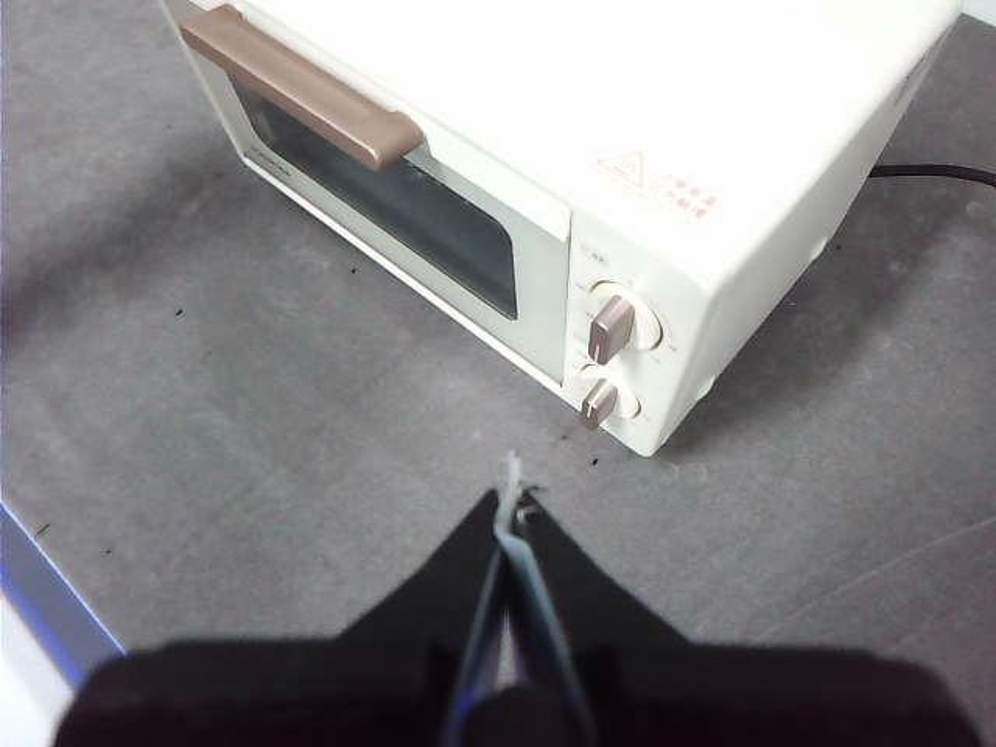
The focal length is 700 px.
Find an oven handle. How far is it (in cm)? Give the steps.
Position in the image: (371, 133)
Endpoints: (283, 109), (313, 64)
Span in the image = sqrt((313 - 283)^2 + (109 - 64)^2) = 54 px
Actual span: about 2.5 cm
Distance from the camera = focal length * actual span / span in the image = 700 * 2.5 / 54 = 32.4 cm
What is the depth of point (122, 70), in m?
0.600
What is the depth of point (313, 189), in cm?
46.4
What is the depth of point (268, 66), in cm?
31.7
